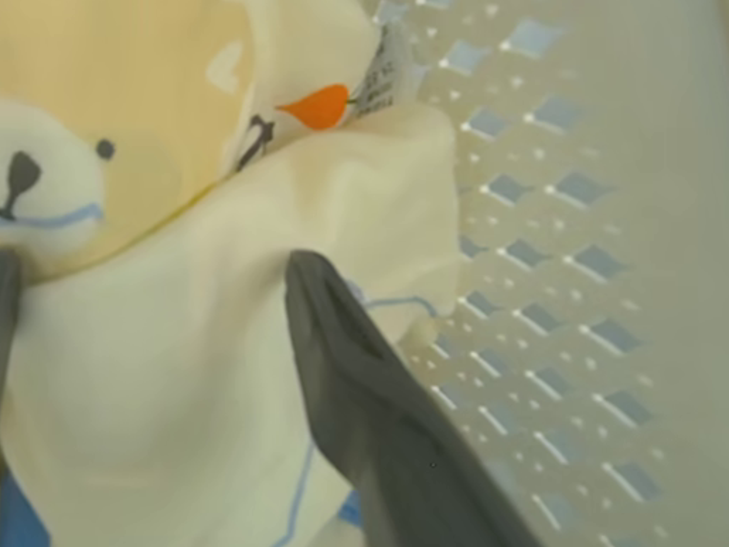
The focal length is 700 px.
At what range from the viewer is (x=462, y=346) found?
16.8 cm

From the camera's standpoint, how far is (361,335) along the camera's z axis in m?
0.089

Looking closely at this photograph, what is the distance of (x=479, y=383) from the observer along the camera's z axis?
16.8cm

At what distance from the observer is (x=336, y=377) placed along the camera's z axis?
86 millimetres

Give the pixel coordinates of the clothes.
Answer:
[85, 29]

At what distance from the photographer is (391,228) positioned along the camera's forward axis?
4.98 inches

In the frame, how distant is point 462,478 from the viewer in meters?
0.074
